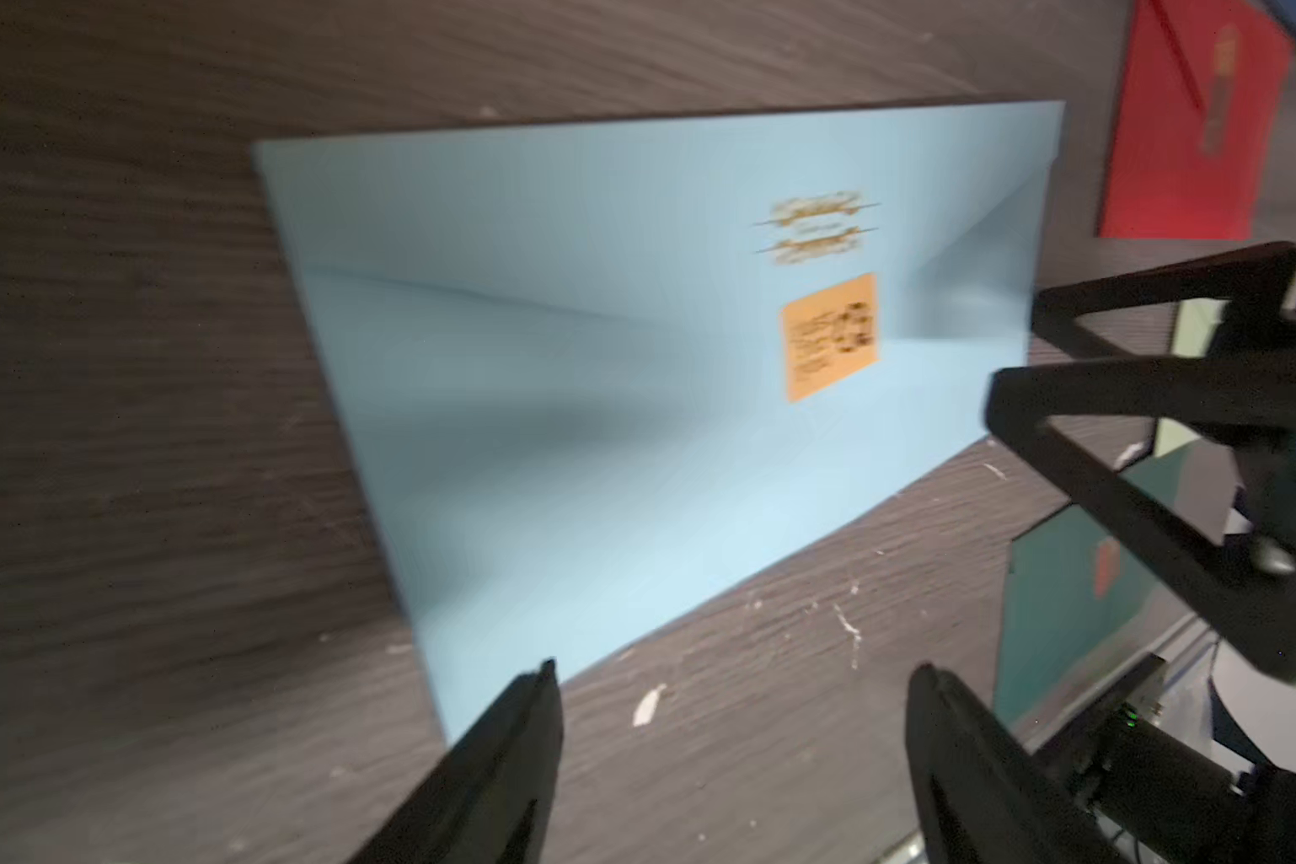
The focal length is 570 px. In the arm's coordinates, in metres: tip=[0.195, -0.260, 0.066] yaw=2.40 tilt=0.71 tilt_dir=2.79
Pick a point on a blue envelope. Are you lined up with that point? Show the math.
Blue envelope: at (661, 337)
Going straight down, the gripper lands at: (597, 589)
Gap right in the picture ≈ 0.018 m
Gap up in the picture ≈ 0.053 m
Picture right, in the arm's axes = (cos(yaw), sin(yaw)) = (cos(2.40), sin(2.40)) = (-0.737, 0.675)
Picture up, in the arm's axes = (-sin(yaw), cos(yaw)) = (-0.675, -0.737)
Move = gap right × picture right + gap up × picture up = 0.018 × (-0.737, 0.675) + 0.053 × (-0.675, -0.737) = (-0.049, -0.027) m
Target = tip + move = (0.195, -0.260) + (-0.049, -0.027) = (0.146, -0.287) m
Distance to move = √((-0.049)² + (-0.027)²) = 0.056 m
Lined up (within 0.02 m)? 0.056 ≥ 0.02, so no
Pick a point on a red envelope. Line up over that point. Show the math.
Red envelope: at (1211, 53)
Going straight down, the gripper lands at: (597, 589)
Gap right in the picture ≈ 0.325 m
Gap up in the picture ≈ 0.158 m
Picture right, in the arm's axes = (cos(yaw), sin(yaw)) = (cos(2.40), sin(2.40)) = (-0.737, 0.675)
Picture up, in the arm's axes = (-sin(yaw), cos(yaw)) = (-0.675, -0.737)
Move = gap right × picture right + gap up × picture up = 0.325 × (-0.737, 0.675) + 0.158 × (-0.675, -0.737) = (-0.346, 0.103) m
Target = tip + move = (0.195, -0.260) + (-0.346, 0.103) = (-0.151, -0.157) m
Distance to move = √((-0.346)² + 0.103²) = 0.361 m
Lined up before the move (within 0.02 m)? 0.361 ≥ 0.02, so no
